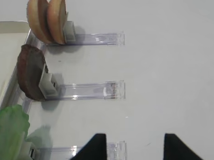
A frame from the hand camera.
**Question:** how much distance between gripper fingers and the patty at (29, 75)
**Answer:** My estimate: 27.0 cm.

**Question:** Relative to the gripper, is the lettuce leaf at (6, 145) on the left?
**Answer:** Yes

**Question:** How far forward along the approach axis does the lettuce leaf at (6, 145) sit relative to the gripper's fingertips?
**Answer:** I'd say 12.5 cm.

